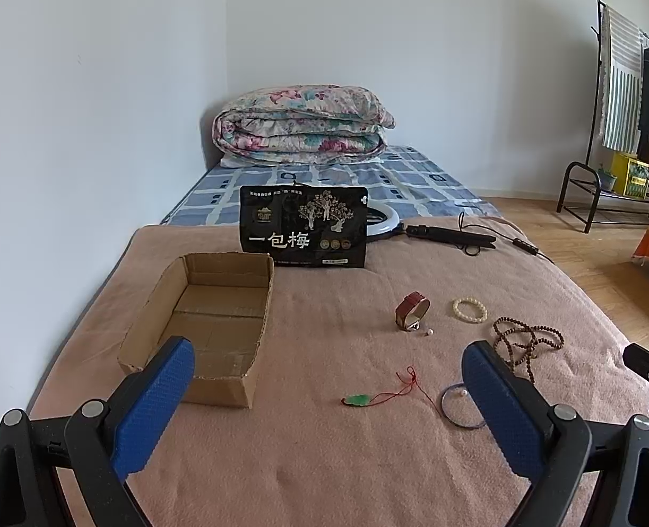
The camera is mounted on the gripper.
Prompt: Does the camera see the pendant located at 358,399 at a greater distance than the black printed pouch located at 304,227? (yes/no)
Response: no

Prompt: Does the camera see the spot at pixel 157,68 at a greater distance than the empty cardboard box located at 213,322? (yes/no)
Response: yes

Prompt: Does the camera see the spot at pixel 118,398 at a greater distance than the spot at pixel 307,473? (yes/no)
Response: no

